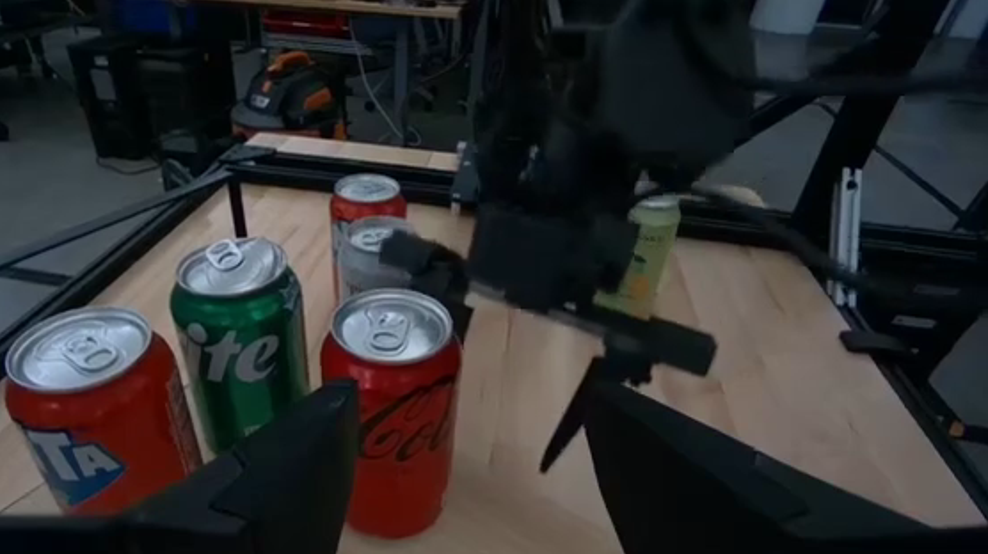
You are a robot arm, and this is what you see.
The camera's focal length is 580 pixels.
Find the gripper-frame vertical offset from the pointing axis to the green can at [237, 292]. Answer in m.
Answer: Down 0.033 m.
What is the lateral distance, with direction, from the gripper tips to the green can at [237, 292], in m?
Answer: Left 0.102 m.
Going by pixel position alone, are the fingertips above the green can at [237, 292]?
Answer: No.
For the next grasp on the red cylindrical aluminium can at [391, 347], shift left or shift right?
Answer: Left.
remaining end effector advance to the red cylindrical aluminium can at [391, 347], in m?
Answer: 0.142 m.
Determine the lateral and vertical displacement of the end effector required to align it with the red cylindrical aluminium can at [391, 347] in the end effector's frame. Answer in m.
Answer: Left 0.026 m / down 0.050 m.
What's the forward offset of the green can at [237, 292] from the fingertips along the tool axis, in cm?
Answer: 17.0 cm.
